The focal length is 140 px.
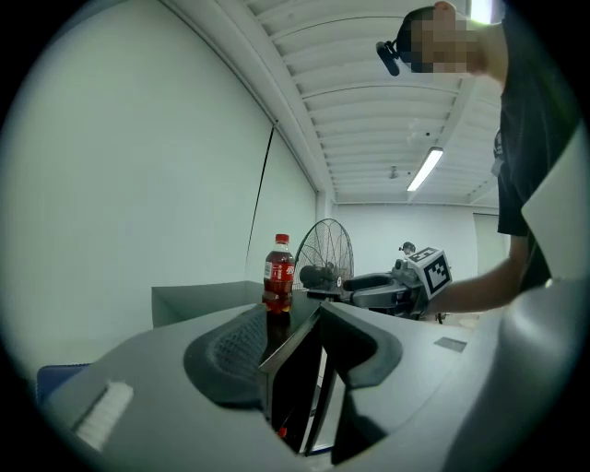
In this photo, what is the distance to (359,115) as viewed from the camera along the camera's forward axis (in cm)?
129.3

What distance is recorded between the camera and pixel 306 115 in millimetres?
1361

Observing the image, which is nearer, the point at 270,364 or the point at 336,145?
the point at 270,364

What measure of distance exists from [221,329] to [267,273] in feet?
0.618

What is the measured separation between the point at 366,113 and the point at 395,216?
2.516 metres

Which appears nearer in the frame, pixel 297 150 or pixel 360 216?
pixel 297 150

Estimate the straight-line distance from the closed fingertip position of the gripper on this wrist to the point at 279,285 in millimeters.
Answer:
151

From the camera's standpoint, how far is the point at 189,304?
21.3 centimetres

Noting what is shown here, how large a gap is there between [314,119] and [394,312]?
2080 millimetres

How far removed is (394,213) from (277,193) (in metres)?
3.017

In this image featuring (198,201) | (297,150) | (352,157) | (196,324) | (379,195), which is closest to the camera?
(196,324)

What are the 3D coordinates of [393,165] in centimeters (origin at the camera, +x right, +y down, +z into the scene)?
(172.4, -124.6, 200.5)

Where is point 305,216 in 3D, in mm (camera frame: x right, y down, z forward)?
(164, -318, 2207)

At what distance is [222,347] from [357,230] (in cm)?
349.3

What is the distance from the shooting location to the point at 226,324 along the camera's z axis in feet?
0.241

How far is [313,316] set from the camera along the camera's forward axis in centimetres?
26.2

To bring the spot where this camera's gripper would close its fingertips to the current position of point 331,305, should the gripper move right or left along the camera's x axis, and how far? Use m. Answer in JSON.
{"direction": "right", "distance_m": 0.020}

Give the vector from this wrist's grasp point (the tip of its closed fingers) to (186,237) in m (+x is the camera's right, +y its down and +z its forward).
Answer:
(-0.561, -0.046, 0.494)

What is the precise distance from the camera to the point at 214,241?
0.762 meters

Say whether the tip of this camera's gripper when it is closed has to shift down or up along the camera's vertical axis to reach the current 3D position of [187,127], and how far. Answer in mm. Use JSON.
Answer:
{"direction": "up", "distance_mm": 632}

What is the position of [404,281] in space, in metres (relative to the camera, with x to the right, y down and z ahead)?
(0.204, 0.086, 0.215)

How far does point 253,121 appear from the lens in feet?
3.171

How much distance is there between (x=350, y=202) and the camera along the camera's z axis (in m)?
3.286

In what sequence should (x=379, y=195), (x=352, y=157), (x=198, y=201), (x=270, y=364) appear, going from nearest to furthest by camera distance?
(x=270, y=364) → (x=198, y=201) → (x=352, y=157) → (x=379, y=195)

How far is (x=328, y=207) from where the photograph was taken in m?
2.975

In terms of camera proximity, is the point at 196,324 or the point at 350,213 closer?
the point at 196,324

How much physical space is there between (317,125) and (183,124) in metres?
1.627
